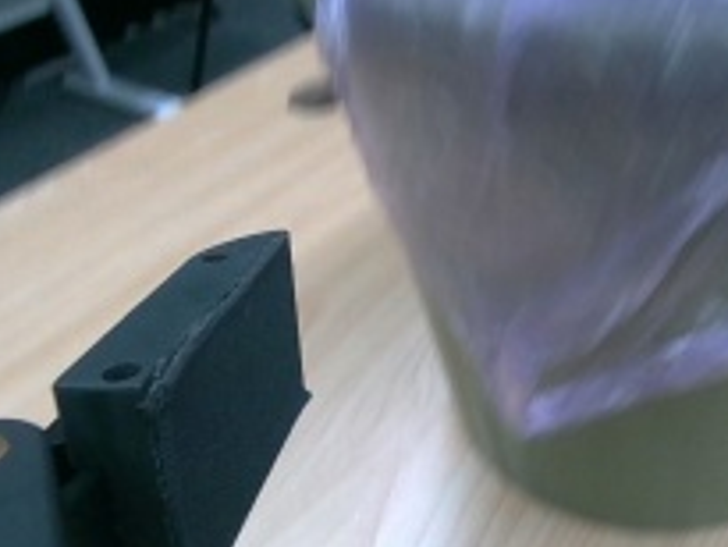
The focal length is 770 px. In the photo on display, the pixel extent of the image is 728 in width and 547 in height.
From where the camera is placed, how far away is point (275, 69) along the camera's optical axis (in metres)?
0.616

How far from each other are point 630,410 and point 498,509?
0.094 m

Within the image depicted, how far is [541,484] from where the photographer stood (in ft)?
0.882

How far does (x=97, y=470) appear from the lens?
0.242ft

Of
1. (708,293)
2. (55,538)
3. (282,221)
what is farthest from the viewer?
(282,221)

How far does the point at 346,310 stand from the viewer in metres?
0.385

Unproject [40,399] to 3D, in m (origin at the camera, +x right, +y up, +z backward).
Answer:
(-0.141, -0.056, -0.378)

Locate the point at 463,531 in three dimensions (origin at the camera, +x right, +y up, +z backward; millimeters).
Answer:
(37, -94, -280)

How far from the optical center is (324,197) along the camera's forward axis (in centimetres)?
46.6

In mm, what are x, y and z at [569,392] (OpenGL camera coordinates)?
(55, -32, -201)

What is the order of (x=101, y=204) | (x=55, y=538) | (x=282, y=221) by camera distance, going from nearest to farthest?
(x=55, y=538) < (x=282, y=221) < (x=101, y=204)

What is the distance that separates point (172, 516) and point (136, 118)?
2102mm

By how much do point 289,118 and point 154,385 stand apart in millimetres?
493

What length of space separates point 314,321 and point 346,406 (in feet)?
0.196

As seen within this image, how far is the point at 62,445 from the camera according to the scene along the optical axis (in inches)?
2.97

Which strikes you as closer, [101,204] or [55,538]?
[55,538]

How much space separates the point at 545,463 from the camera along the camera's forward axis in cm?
25.4

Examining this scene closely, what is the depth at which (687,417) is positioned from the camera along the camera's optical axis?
205 mm

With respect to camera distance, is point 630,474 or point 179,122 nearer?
point 630,474

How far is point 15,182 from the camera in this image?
1.898 meters

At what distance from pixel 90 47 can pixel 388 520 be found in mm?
2071

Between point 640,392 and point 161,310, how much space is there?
0.148 m

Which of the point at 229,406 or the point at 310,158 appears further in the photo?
the point at 310,158
